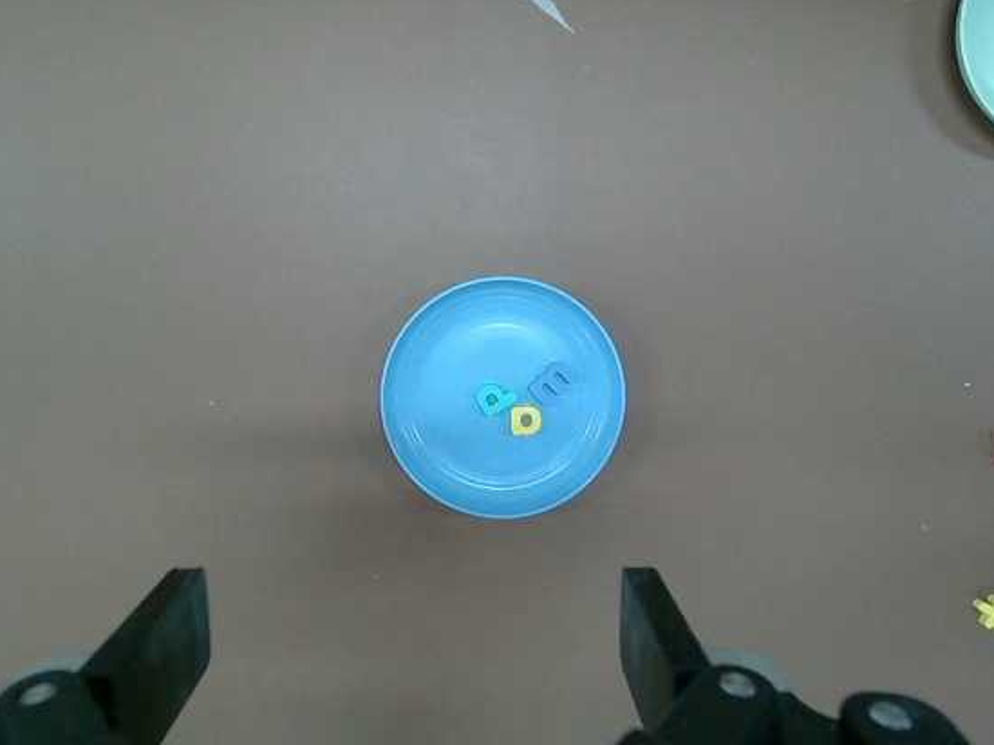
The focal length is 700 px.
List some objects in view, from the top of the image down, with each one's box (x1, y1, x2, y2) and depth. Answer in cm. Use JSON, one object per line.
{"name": "blue plate", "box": [381, 277, 625, 519], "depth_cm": 57.9}
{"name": "blue letter", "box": [530, 362, 575, 407], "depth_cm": 58.0}
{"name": "teal letter", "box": [475, 383, 519, 416], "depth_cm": 57.9}
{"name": "yellow letter", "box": [510, 405, 542, 436], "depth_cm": 58.0}

